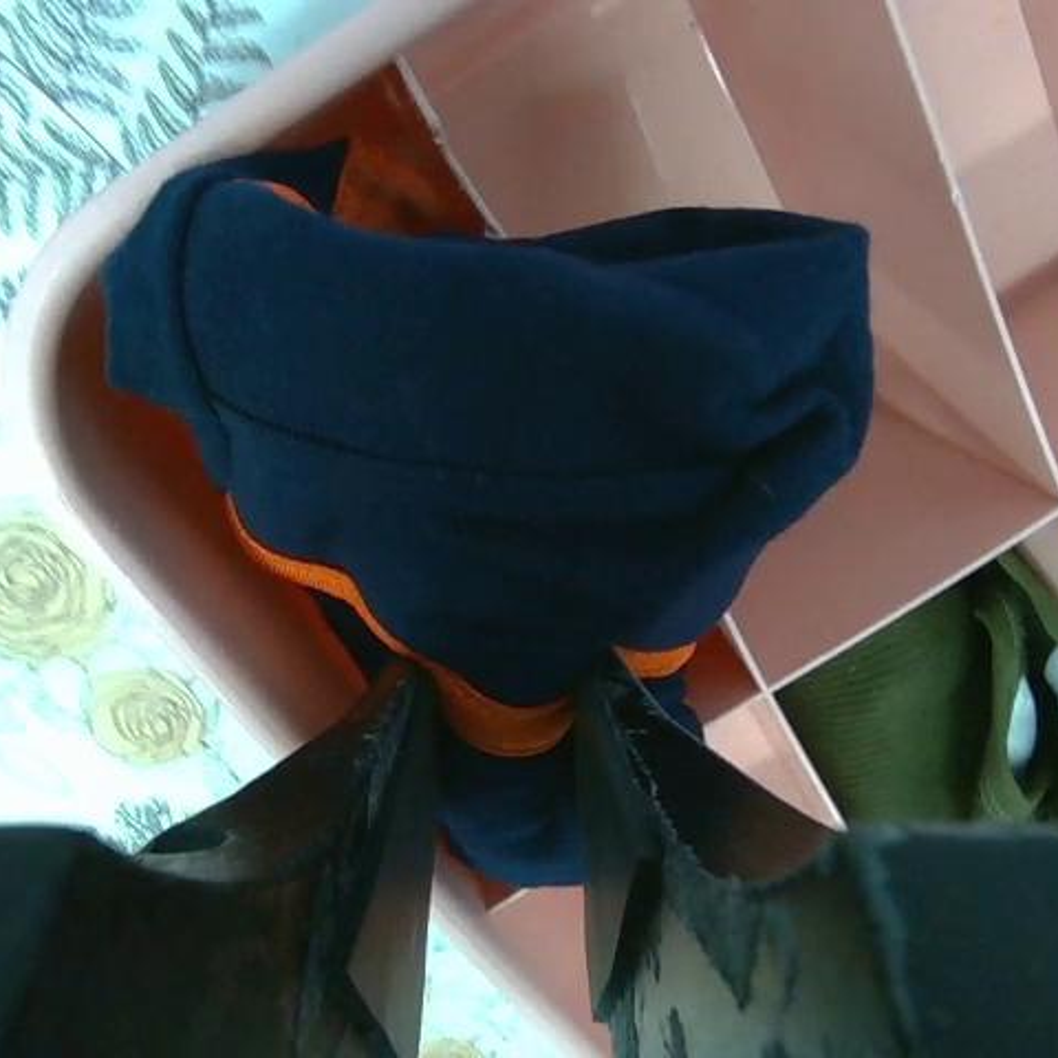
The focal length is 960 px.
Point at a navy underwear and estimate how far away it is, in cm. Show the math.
Position in the image: (516, 419)
Edges: (152, 205), (737, 595)
Span in pixels = sqrt((737 - 152)^2 + (595 - 205)^2) = 703 px
Physical span ≈ 8.1 cm
Distance = focal length * physical span / span in pixels = 960 * 8.1 / 703 = 11.1 cm
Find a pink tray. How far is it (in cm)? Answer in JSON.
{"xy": [80, 287], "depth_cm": 10.3}
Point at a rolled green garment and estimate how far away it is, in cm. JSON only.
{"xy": [979, 706], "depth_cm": 19.0}
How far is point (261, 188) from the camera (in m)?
0.10
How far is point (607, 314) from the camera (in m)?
0.10
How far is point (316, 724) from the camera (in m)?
0.13
